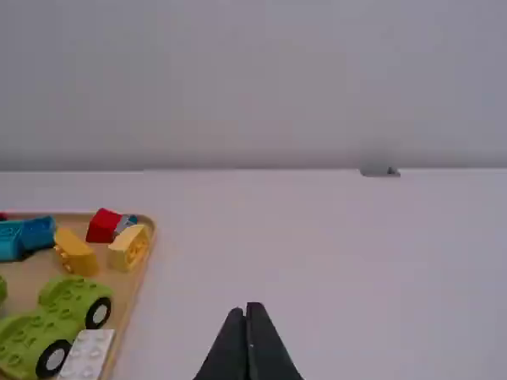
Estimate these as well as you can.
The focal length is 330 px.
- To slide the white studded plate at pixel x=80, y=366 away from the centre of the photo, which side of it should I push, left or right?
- right
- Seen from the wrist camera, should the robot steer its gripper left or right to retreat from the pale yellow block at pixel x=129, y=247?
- right
